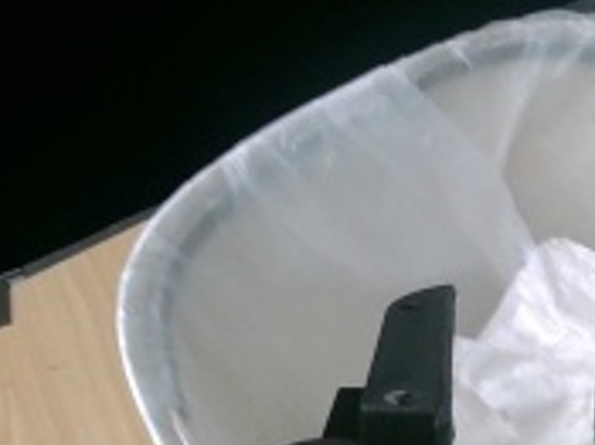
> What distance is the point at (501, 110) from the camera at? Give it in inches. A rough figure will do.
11 in.
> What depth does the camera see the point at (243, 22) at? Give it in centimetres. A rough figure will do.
133 cm.
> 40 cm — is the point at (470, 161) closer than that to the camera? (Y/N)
Y.
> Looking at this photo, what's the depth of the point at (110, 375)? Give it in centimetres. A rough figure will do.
52 cm.
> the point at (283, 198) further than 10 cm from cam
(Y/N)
Y.
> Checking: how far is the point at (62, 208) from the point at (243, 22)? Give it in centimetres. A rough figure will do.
45 cm.
